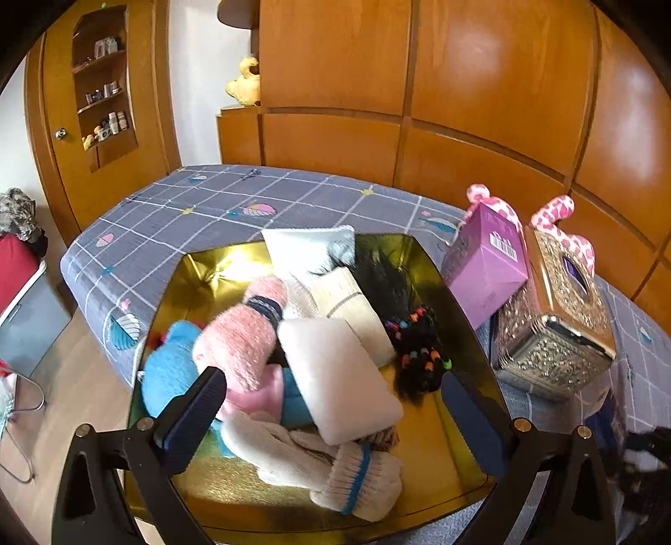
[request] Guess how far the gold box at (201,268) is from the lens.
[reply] about 28.1 centimetres
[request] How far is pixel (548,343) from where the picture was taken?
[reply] about 15.4 centimetres
